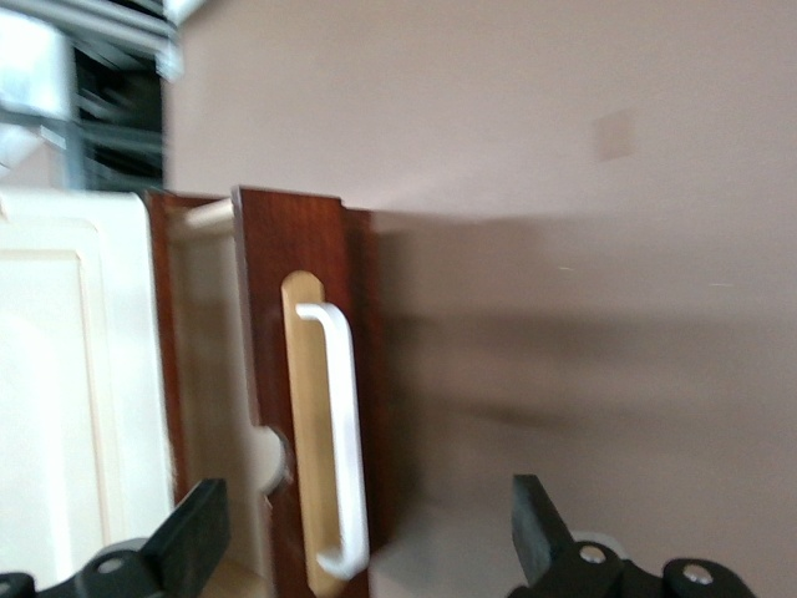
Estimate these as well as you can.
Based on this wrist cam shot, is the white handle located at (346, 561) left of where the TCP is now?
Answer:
yes
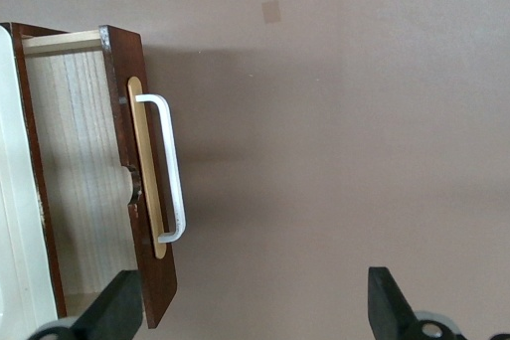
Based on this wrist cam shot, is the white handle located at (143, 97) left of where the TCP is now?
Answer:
yes
